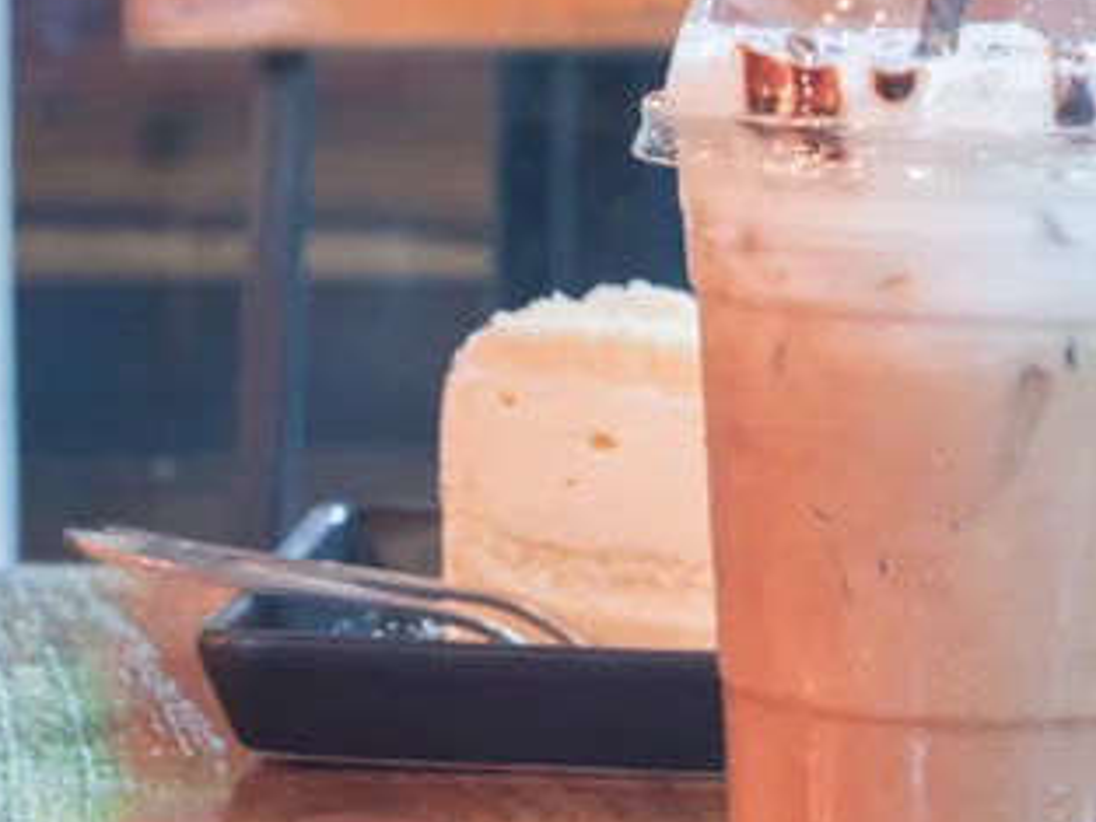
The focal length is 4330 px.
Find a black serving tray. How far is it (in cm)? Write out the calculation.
Location: (446, 680)
Opposite edges: (201, 631), (719, 736)
Size in pixels = sqrt((719 - 201)**2 + (736 - 631)**2) = 529 px
Physical size ~ 9.4 cm
Distance from the camera = focal length * physical size / size in pixels = 4330 * 9.4 / 529 = 76.9 cm
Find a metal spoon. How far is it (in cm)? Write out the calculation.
Location: (330, 582)
Opposite edges: (64, 533), (583, 638)
Size in pixels = sqrt((583 - 64)**2 + (638 - 533)**2) = 530 px
Physical size ~ 9.8 cm
Distance from the camera = focal length * physical size / size in pixels = 4330 * 9.8 / 530 = 80.1 cm
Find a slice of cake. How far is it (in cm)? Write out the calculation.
Location: (583, 466)
Opposite edges: (558, 299), (611, 641)
Size in pixels = sqrt((611 - 558)**2 + (641 - 299)**2) = 346 px
Physical size ~ 6.5 cm
Distance from the camera = focal length * physical size / size in pixels = 4330 * 6.5 / 346 = 81.3 cm
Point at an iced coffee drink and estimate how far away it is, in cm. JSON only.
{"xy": [968, 386], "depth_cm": 67.3}
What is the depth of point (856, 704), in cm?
68.4
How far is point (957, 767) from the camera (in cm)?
68.2
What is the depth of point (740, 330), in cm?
69.0
